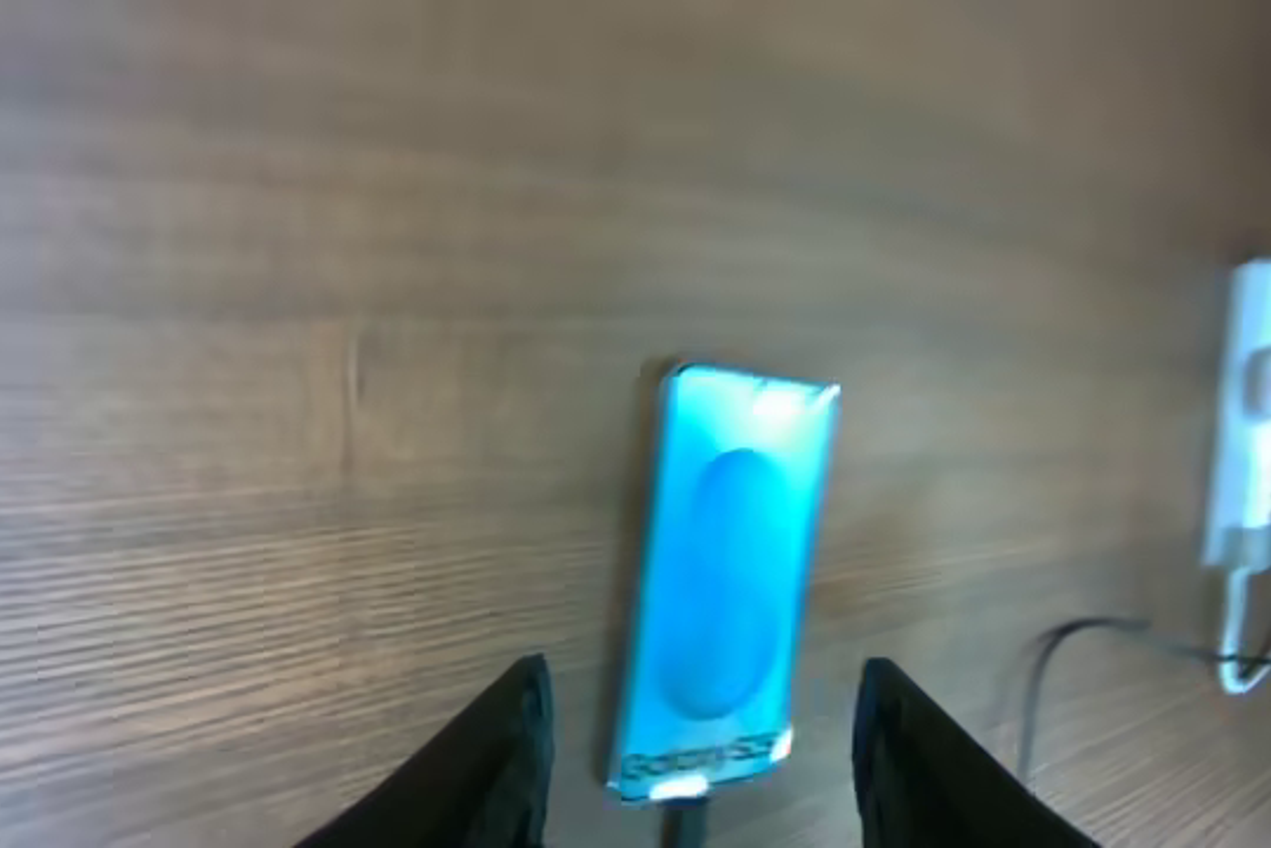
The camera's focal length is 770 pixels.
The object referred to as the phone located at (x=749, y=422) is roughly six inches long.
